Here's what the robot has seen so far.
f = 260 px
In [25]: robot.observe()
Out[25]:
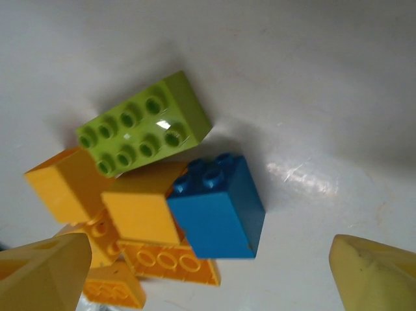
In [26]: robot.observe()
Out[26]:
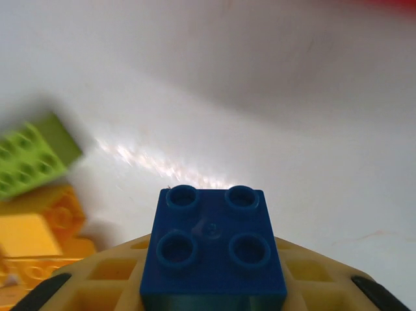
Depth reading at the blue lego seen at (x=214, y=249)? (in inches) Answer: The depth is 2.3 inches.
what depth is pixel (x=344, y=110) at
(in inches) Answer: About 5.2 inches.
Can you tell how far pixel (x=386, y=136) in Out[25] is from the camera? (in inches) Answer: About 4.0 inches.
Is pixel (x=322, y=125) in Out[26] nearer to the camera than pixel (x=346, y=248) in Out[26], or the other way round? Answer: That's pixel (x=322, y=125) in Out[26].
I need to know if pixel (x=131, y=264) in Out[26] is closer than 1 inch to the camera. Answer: no
